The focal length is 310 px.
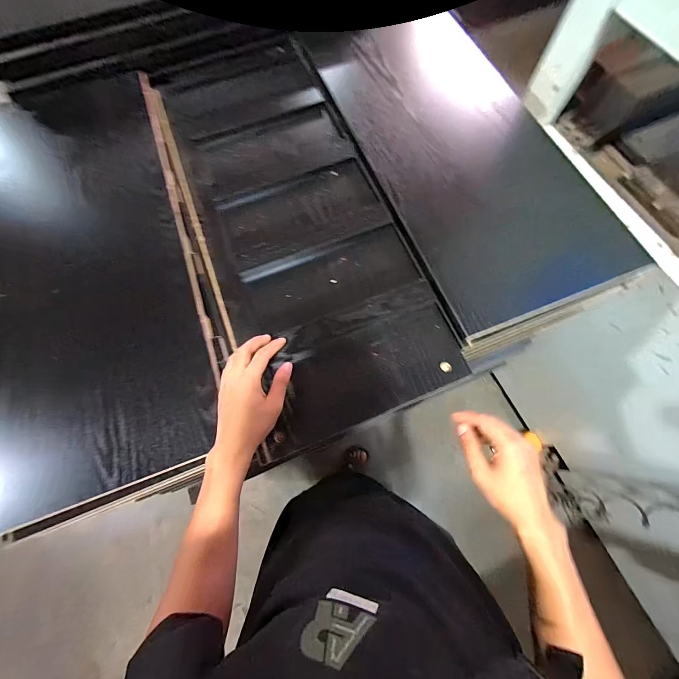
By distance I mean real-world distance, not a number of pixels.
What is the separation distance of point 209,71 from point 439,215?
2.290 feet

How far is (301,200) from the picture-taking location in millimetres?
618

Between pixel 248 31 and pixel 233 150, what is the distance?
34.6cm

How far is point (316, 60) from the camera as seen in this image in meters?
0.747

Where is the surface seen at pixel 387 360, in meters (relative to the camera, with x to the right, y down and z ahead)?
(0.079, 0.035, 0.516)

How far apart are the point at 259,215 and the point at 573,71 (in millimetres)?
721

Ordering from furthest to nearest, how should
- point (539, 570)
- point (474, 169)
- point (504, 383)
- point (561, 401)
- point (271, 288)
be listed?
1. point (504, 383)
2. point (561, 401)
3. point (474, 169)
4. point (271, 288)
5. point (539, 570)

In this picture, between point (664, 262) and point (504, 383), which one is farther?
point (504, 383)

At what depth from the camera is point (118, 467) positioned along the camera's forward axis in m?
0.435

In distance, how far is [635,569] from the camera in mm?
1081

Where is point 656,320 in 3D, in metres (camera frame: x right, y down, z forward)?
(0.709, -0.043, 0.695)

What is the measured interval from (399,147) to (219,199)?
0.373 meters

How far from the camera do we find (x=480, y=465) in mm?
384

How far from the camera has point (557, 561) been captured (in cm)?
34.2

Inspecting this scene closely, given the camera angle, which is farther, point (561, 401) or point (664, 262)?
point (561, 401)

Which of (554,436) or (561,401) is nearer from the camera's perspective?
(561,401)

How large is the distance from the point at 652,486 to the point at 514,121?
102.5 centimetres

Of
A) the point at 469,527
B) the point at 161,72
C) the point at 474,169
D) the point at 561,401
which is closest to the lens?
the point at 474,169

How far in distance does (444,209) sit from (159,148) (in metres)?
0.601

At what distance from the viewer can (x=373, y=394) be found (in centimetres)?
50.2

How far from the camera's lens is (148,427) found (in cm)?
45.1

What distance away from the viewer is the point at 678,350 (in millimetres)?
686

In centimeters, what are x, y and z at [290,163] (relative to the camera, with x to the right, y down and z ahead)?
(-10.3, -37.2, 65.7)
